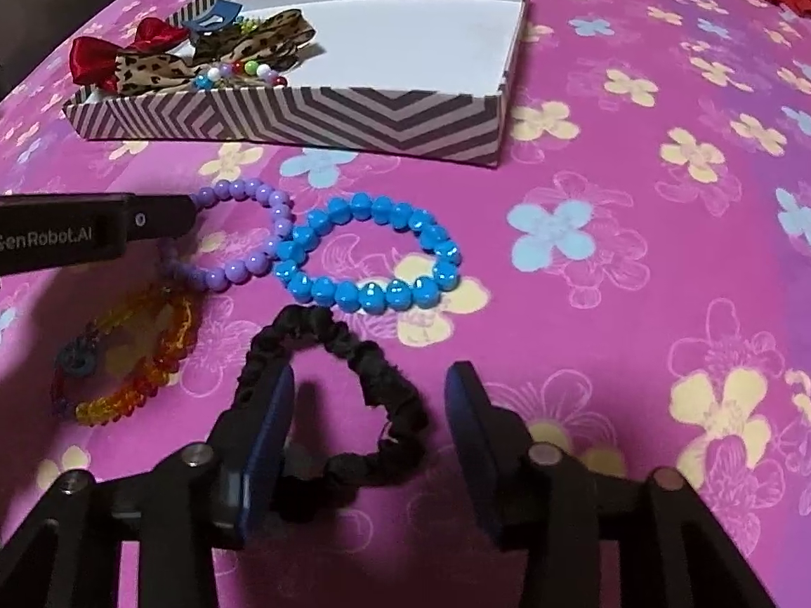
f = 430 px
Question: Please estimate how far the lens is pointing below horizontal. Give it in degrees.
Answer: 58

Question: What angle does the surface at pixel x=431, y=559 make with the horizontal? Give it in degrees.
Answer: 0

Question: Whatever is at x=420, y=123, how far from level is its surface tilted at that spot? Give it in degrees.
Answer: 88

